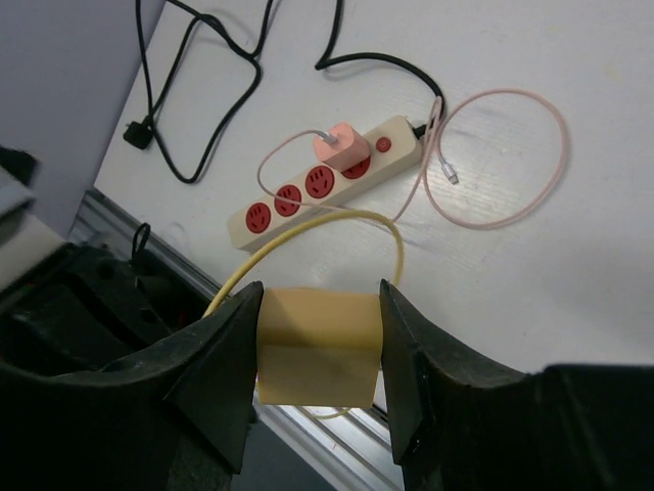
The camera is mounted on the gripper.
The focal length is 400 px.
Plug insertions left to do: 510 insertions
Work out how far point (137,355) is from the camera's viewpoint. No need to be exact. -> 3in.
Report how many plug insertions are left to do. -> There are 510 insertions left to do.
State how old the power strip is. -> Can't tell from the photo.
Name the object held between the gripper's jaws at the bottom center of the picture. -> It is a yellow, block-shaped object that looks like a plug or charger with a yellow cable.
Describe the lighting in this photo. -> Rather dim, with soft shadows.
